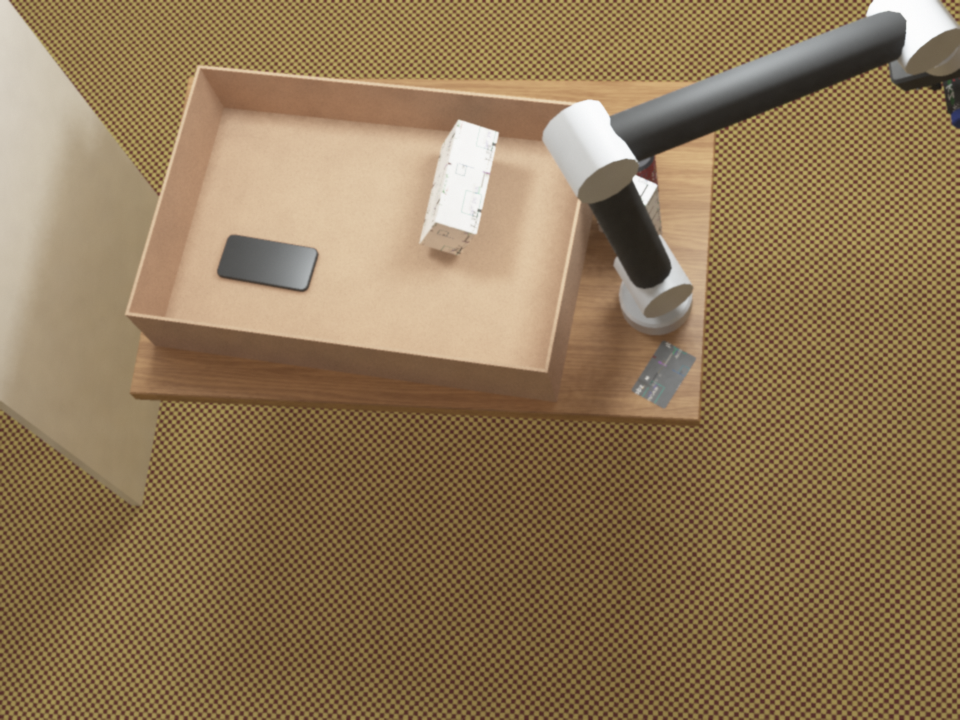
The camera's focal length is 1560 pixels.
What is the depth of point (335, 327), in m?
2.237
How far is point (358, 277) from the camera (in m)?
2.260
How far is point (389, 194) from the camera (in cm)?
230.0
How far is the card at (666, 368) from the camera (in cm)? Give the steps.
True size ~ 8.5 cm
Endpoints: (647, 399), (679, 349)
Size in pixels = sqrt((679 - 647)**2 + (399 - 349)**2) = 59 px
Depth = focal length * true size / size in pixels = 1560 * 8.5 / 59 = 224.7 cm
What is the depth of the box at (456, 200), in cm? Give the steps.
True size ~ 18.1 cm
Endpoints: (445, 250), (473, 125)
Size in pixels = sqrt((473 - 445)**2 + (250 - 125)**2) = 128 px
Depth = focal length * true size / size in pixels = 1560 * 18.1 / 128 = 220.6 cm
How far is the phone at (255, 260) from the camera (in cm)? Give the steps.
True size ~ 14.2 cm
Endpoints: (222, 255), (313, 271)
Size in pixels = sqrt((313 - 222)**2 + (271 - 255)**2) = 92 px
Depth = focal length * true size / size in pixels = 1560 * 14.2 / 92 = 240.8 cm
